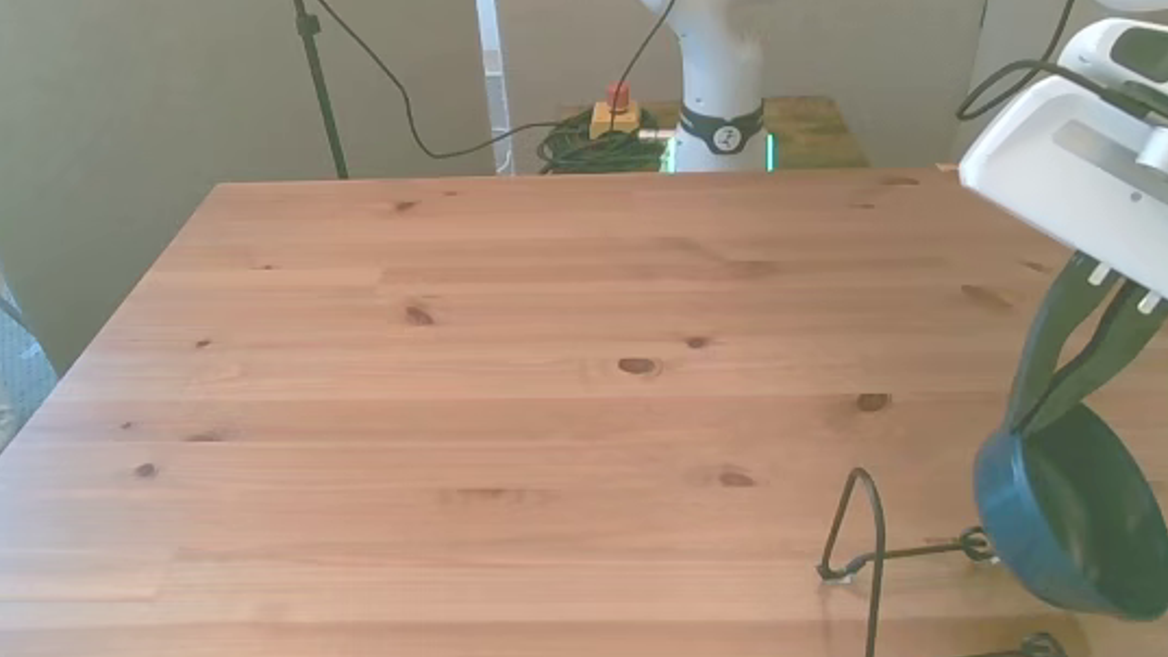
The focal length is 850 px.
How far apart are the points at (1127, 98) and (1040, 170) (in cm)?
5.0
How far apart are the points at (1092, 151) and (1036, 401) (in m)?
0.131
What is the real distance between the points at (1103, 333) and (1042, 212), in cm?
6.9
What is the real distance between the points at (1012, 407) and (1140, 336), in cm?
7.1
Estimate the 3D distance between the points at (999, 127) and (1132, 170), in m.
0.066
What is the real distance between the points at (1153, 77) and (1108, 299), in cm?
11.1
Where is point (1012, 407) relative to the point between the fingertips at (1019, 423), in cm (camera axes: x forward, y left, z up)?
-1.0, 0.8, 1.0
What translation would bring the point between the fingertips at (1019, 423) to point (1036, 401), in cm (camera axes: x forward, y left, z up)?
-1.3, -0.3, 1.4
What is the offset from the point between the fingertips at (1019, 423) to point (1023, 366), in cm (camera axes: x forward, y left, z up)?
0.1, -0.3, 3.0
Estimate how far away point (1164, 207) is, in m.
0.416
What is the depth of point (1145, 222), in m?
0.419
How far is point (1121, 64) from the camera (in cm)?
40.6
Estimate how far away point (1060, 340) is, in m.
0.438
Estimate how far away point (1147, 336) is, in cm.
42.6
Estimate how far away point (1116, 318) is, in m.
0.430
